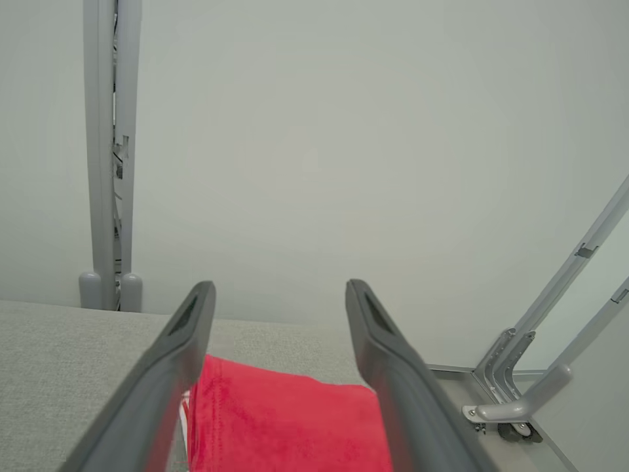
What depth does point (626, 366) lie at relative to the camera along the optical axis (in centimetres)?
67.8

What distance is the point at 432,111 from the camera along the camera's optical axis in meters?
0.600

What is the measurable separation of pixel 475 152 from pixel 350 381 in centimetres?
50.4

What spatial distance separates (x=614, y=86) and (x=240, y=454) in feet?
2.835

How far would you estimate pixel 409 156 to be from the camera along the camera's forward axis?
626 mm

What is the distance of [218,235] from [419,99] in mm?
423

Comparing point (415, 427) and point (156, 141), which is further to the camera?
point (156, 141)

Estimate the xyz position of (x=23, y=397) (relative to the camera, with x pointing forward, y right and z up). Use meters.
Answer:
(0.215, -0.229, -0.127)

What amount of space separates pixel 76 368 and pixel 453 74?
2.190 feet

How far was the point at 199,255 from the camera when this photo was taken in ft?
2.010

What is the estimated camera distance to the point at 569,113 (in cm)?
66.3

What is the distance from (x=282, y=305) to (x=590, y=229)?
731mm

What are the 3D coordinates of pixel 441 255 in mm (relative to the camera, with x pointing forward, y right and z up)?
(743, 273, -44)

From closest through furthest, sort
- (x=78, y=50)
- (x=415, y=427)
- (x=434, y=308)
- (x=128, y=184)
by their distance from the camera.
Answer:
(x=415, y=427) → (x=78, y=50) → (x=128, y=184) → (x=434, y=308)

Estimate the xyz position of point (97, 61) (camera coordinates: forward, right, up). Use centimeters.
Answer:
(44.5, -31.1, 25.2)

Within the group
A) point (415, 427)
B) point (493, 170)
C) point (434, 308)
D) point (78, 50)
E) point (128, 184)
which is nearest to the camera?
point (415, 427)

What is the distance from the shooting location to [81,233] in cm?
53.2

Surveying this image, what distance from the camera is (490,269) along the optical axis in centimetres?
79.3

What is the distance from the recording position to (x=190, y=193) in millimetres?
558

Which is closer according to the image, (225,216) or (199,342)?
(199,342)

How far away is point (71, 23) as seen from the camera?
417 mm

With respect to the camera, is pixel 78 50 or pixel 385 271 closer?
pixel 78 50

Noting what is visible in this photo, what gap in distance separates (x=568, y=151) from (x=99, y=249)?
925mm
